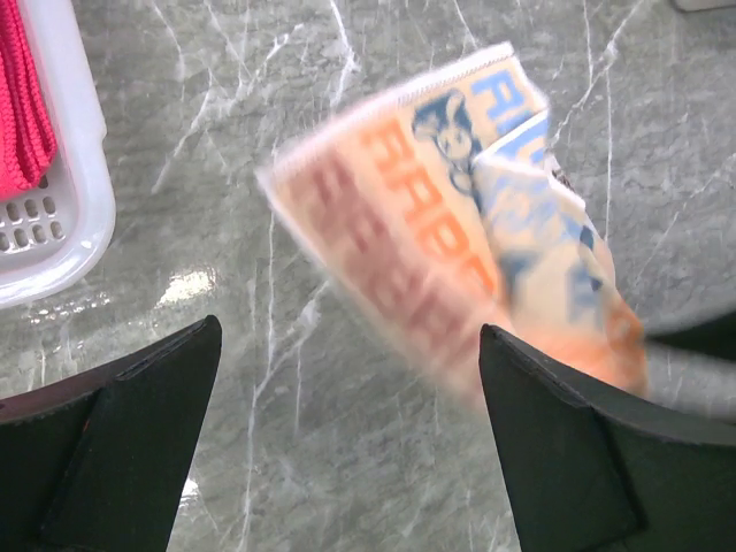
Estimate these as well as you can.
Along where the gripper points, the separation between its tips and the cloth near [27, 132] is 0.138 metres.
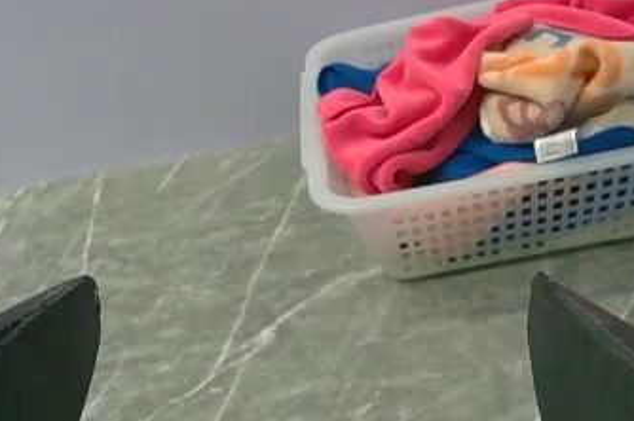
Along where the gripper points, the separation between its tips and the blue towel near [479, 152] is 0.277 metres.
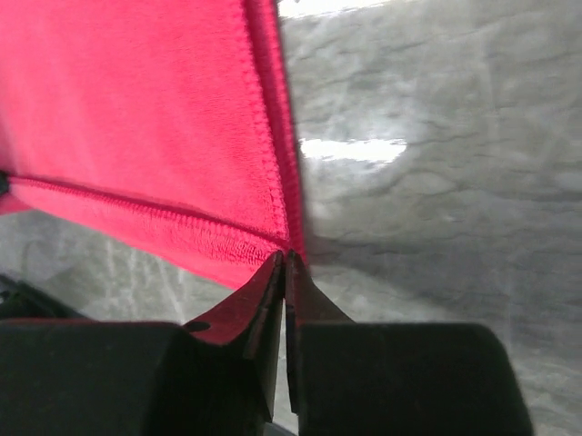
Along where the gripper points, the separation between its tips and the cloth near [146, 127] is 0.068 metres.
